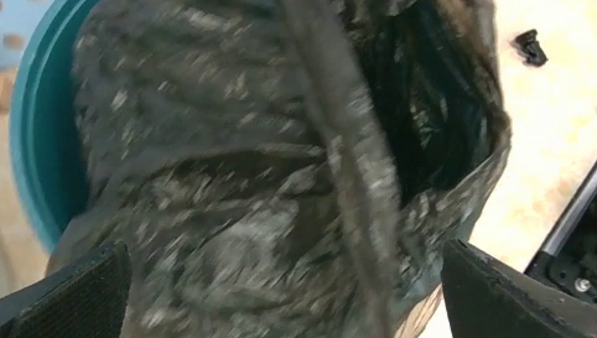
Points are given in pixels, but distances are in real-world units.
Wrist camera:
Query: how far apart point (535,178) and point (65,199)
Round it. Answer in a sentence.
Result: It's about 49 centimeters.
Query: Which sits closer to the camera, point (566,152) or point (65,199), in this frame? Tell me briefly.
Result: Point (65,199), it seems.
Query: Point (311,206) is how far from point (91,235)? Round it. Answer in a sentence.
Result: I'd say 9 centimeters.
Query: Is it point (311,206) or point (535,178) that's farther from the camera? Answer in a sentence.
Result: Point (535,178) is more distant.
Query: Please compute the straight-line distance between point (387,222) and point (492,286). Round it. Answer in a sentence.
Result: That's roughly 9 centimeters.
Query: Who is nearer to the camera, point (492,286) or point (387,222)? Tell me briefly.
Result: Point (492,286), it seems.
